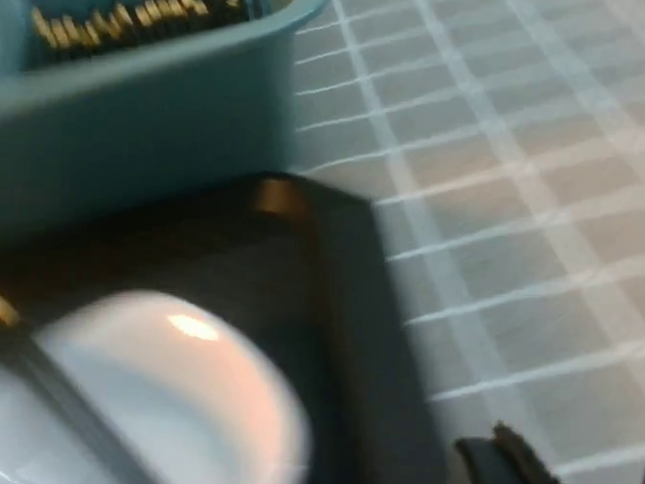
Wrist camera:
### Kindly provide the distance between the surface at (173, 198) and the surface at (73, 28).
Around 23.4 centimeters

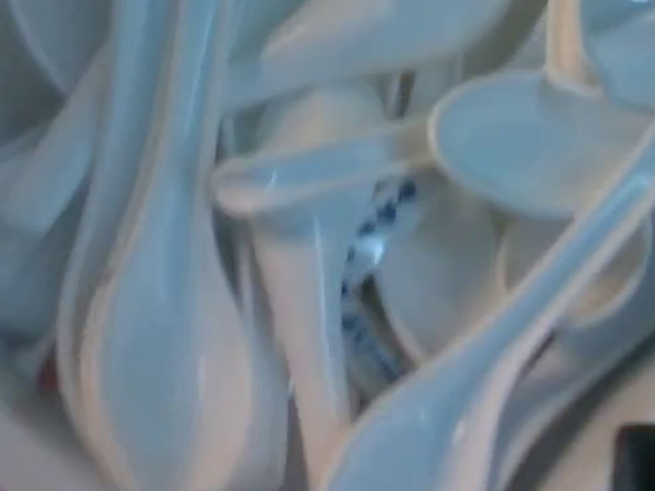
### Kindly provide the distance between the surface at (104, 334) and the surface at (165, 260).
Around 2.1 centimeters

